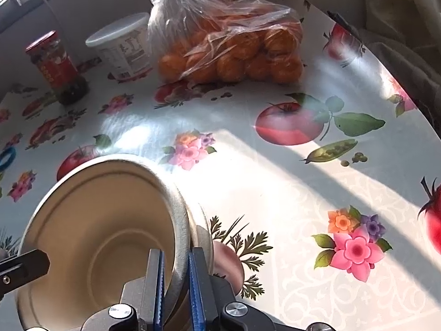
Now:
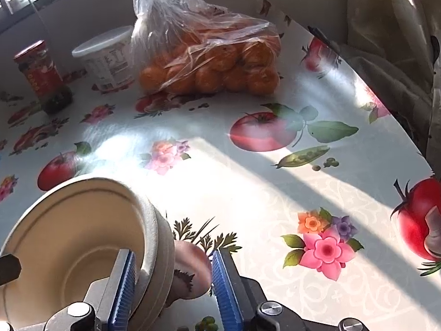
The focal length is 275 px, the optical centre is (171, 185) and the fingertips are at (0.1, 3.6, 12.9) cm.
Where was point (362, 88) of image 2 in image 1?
[388, 79]
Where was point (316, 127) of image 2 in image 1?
[343, 119]
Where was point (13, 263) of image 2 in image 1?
[40, 259]
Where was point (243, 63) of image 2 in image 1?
[266, 51]
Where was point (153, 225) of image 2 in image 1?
[183, 221]
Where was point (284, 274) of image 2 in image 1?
[316, 275]
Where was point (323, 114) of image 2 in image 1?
[349, 105]
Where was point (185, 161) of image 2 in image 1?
[210, 154]
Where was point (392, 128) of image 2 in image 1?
[419, 122]
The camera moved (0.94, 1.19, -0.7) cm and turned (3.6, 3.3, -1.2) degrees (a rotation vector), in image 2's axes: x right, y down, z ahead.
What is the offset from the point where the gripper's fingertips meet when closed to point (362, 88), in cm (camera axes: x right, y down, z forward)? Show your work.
In image 1: (388, 79)
Lens distortion: too large to triangulate
Estimated depth ≈ 22.4 cm
Right of the camera ≈ 20.1 cm
Down from the camera ≈ -10.2 cm
Offset = (right, down, depth) - fingertips = (20.1, -10.2, 22.4) - (0.1, 3.6, 12.9) = (20.0, -13.8, 9.5) cm
Would the fingertips close on that exact spot? no
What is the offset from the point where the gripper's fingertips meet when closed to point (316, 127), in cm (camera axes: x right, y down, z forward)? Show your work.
In image 1: (343, 119)
Lens distortion: too large to triangulate
Estimated depth ≈ 24.4 cm
Right of the camera ≈ 14.6 cm
Down from the camera ≈ -5.9 cm
Offset = (right, down, depth) - fingertips = (14.6, -5.9, 24.4) - (0.1, 3.6, 12.9) = (14.5, -9.5, 11.5) cm
Would the fingertips close on that exact spot? no
